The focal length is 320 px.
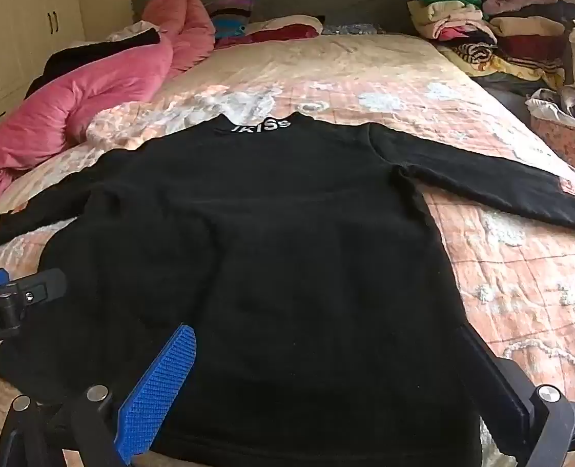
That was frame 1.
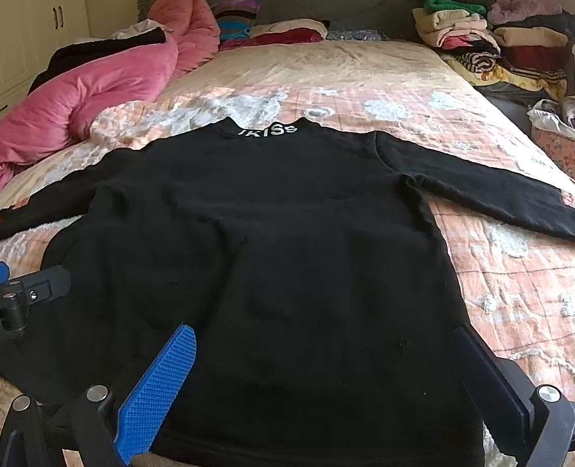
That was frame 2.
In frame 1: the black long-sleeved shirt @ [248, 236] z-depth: 0.277 m
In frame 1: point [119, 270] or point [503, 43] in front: point [119, 270]
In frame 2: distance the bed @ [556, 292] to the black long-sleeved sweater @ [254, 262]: 0.279 m
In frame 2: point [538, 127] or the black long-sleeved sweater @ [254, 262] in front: the black long-sleeved sweater @ [254, 262]
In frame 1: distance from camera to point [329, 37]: 1.432 m
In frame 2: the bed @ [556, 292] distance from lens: 0.206 m
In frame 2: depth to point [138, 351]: 0.216 m
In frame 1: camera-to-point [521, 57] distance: 1.112 m
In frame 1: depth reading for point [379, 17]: 1.610 m
